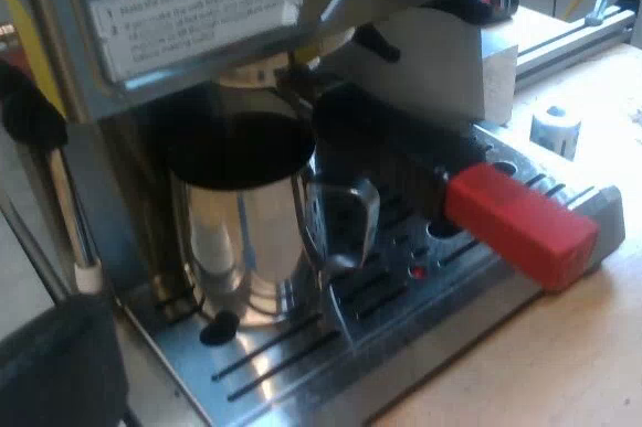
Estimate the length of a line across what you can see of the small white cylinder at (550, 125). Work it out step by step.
True size ≈ 4.1 cm
Edge pixels: (532, 117), (578, 139)
Size in the image = √((578 - 532)² + (139 - 117)²) = 51 px
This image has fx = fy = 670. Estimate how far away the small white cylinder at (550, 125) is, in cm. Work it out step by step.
Depth = focal length · true size / size in the image = 670 · 4.1 / 51 = 53.9 cm
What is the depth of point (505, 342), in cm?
40.9
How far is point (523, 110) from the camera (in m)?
0.637
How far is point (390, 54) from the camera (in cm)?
33.5
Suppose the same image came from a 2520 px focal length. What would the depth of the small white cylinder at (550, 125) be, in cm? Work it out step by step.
Depth = focal length · true size / size in the image = 2520 · 4.1 / 51 = 202.6 cm
